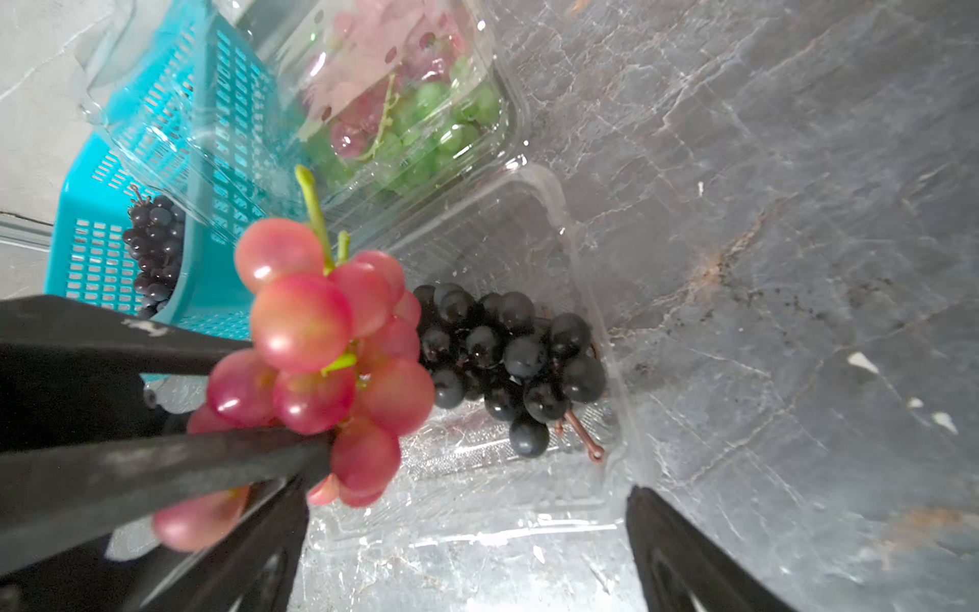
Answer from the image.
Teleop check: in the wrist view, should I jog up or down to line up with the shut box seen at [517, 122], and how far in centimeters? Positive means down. -8.8
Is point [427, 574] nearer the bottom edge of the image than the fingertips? yes
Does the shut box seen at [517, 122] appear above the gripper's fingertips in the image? yes
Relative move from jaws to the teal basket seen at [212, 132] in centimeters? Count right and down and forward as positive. [-16.1, -8.3, 16.9]
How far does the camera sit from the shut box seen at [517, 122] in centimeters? 21.8
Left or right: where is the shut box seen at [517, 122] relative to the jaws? right
